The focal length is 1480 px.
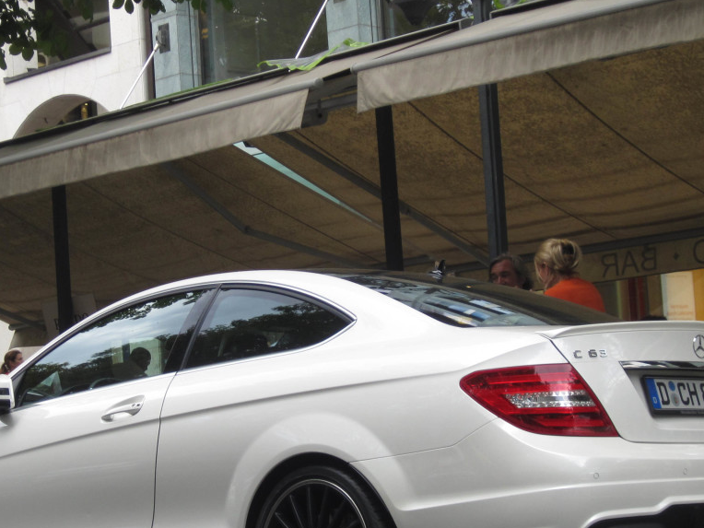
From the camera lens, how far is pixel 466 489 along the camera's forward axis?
4.99 metres

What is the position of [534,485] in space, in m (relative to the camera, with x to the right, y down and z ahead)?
(0.60, 0.72, 4.88)

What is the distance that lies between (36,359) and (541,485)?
2.81m

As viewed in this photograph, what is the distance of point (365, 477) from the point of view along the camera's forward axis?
17.0 feet

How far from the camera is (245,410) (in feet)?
18.4

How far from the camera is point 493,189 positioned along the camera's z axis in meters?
10.2

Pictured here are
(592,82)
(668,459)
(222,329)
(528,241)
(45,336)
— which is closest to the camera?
(668,459)

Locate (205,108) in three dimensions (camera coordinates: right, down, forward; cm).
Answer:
(-98, -103, 982)

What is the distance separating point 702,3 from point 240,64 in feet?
48.4

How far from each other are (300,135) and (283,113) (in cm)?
278

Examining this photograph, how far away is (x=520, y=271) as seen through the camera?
829 centimetres

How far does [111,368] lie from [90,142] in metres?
4.40

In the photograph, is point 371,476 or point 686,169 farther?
point 686,169

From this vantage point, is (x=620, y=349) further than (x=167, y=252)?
No

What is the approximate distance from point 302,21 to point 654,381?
53.1 feet

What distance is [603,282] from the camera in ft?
44.1

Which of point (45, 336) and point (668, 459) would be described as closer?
point (668, 459)

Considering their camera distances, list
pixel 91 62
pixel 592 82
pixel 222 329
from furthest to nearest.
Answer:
pixel 91 62 → pixel 592 82 → pixel 222 329

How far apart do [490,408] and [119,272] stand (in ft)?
34.2

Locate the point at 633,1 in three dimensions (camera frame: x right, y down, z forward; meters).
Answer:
(1.44, -1.34, 7.68)

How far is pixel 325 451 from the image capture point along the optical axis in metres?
5.28

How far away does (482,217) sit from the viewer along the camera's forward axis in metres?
13.0

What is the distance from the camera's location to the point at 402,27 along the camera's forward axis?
20229 millimetres
